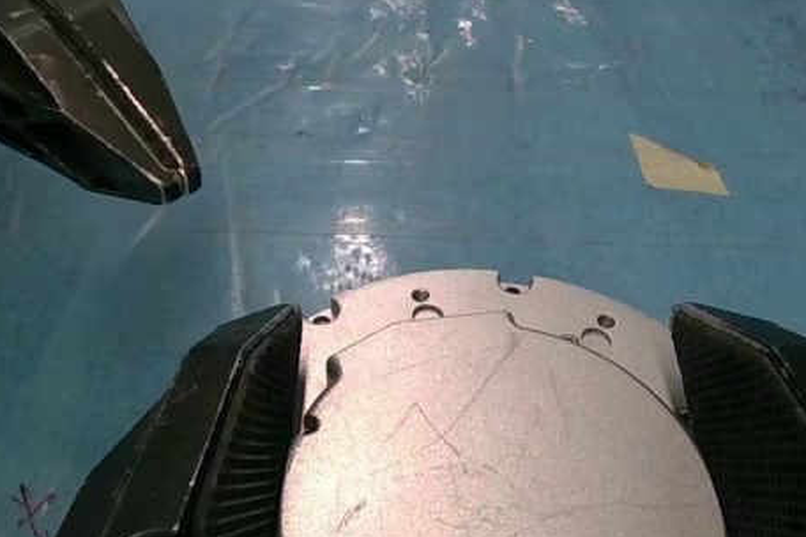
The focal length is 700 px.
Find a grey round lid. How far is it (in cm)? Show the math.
Pixel: (499, 504)
Opposite edges: (288, 478), (707, 478)
Apparent size = 707 - 288 = 419 px
Real size ≈ 5.0 cm
Distance from the camera = focal length · real size / apparent size = 700 · 5.0 / 419 = 8.4 cm
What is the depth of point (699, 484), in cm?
8.3
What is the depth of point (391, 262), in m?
0.18
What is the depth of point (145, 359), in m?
0.16
